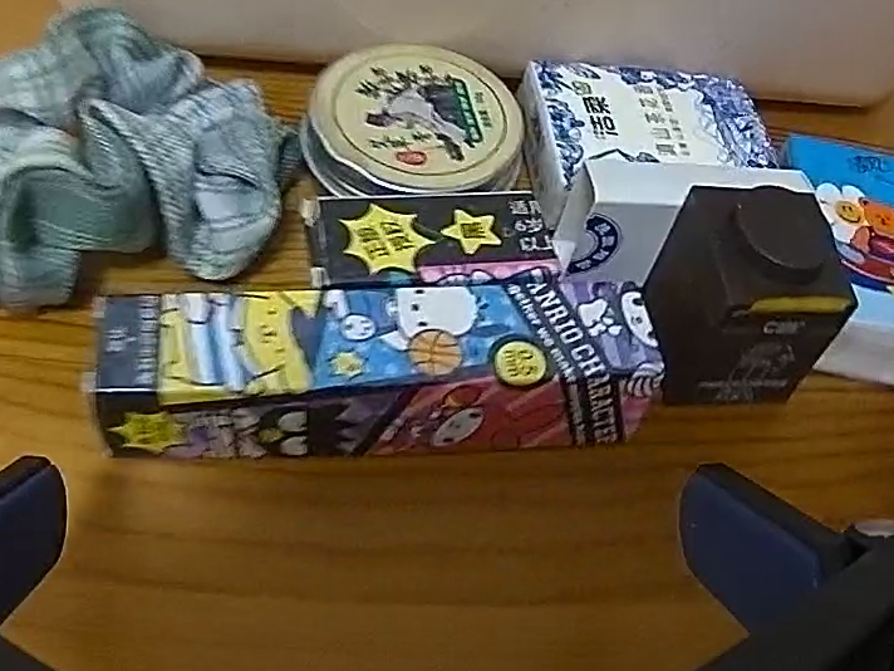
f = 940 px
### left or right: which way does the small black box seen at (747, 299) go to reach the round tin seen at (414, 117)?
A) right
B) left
B)

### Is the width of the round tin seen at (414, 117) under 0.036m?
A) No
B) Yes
A)

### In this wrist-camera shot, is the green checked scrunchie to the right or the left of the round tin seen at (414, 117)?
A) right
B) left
B)

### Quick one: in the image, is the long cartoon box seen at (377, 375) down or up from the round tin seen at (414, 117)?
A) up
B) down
B)

